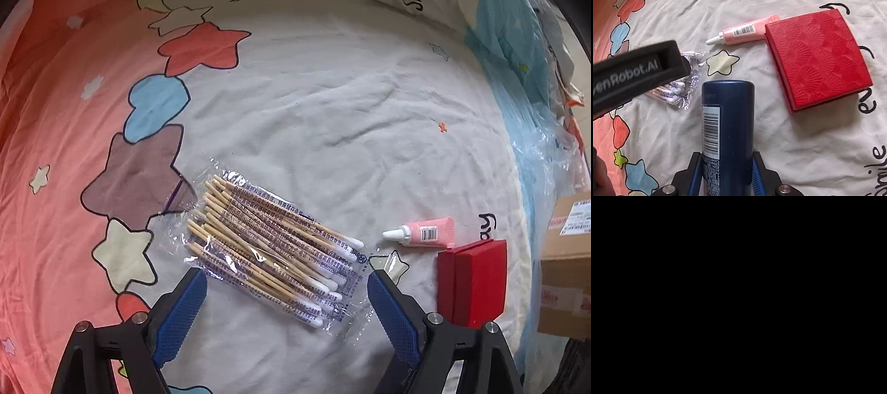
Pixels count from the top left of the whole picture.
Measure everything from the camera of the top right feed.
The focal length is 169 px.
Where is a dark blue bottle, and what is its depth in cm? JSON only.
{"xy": [726, 136], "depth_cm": 9.6}
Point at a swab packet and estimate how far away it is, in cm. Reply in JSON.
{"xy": [680, 91], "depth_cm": 16.2}
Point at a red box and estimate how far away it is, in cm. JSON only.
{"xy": [818, 56], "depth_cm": 10.0}
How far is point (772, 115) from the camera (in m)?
0.141
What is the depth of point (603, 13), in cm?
26.2
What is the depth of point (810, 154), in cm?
12.9
